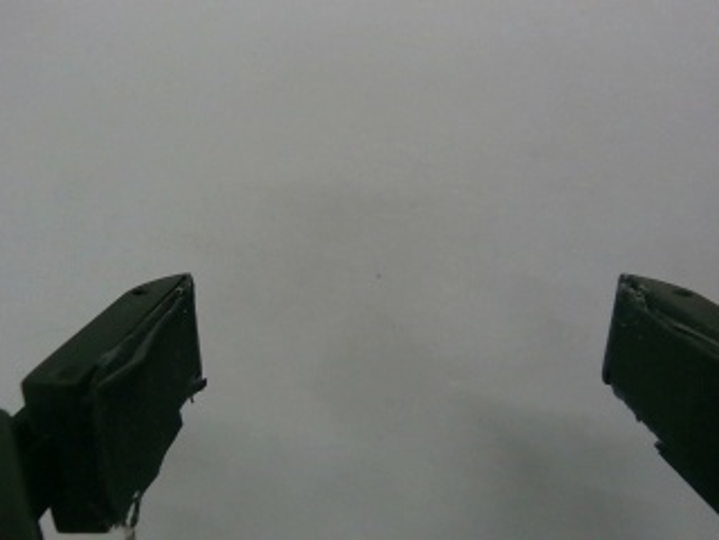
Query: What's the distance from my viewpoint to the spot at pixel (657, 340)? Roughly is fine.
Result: 0.08m
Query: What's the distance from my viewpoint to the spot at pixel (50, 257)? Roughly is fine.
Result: 0.17m
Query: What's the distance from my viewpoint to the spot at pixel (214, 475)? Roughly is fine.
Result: 0.12m
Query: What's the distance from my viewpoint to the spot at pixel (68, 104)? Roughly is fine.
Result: 0.21m
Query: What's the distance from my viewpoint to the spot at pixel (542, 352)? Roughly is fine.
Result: 0.14m
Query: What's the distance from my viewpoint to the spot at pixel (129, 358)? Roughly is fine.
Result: 0.07m
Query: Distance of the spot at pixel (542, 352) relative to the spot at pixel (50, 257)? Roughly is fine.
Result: 0.16m
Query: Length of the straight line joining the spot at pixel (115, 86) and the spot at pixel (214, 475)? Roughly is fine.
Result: 0.18m
